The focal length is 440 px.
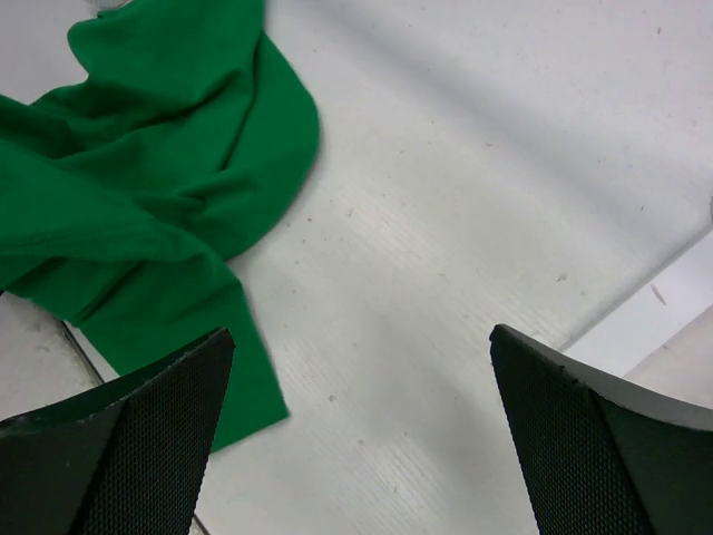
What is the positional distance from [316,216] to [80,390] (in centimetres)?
20.9

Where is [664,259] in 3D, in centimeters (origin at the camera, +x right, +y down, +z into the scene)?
(17.3, -0.9, 25.1)

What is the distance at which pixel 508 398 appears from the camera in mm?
133

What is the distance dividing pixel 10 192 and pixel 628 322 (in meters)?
0.371

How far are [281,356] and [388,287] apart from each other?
83mm

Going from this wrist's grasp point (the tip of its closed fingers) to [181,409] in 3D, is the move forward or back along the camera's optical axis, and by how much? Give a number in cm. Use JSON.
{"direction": "back", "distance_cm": 4.2}

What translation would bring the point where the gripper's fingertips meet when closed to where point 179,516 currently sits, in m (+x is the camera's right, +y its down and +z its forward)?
(-0.044, 0.042, -0.043)

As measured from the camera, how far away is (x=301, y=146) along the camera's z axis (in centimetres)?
31.3

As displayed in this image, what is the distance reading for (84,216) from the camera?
0.862 ft

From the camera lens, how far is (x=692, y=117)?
0.268 meters

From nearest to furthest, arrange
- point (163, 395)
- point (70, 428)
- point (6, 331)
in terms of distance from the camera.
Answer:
point (70, 428) < point (163, 395) < point (6, 331)

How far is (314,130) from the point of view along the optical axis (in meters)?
0.316

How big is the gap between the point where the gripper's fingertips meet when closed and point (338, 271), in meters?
0.145

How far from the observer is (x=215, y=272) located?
10.64 inches

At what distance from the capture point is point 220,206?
0.970ft

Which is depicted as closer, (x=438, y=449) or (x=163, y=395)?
(x=163, y=395)

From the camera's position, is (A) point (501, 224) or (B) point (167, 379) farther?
(A) point (501, 224)

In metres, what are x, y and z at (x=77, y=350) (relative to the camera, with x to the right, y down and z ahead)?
(-0.212, 0.056, 0.319)

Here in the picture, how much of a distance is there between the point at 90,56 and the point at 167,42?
0.056 m

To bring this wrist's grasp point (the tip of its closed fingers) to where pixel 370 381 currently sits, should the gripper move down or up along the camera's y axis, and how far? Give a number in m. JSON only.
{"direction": "down", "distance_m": 0.048}

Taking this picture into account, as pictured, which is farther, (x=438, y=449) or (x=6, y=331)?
(x=6, y=331)

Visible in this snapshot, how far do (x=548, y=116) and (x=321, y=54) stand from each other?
0.582 feet

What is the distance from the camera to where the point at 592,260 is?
10.21 inches

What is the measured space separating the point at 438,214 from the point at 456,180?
0.088 feet

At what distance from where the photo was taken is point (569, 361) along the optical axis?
0.352 feet

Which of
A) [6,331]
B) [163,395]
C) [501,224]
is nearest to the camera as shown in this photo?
[163,395]

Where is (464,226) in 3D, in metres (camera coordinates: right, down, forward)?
(0.063, -0.031, 0.281)
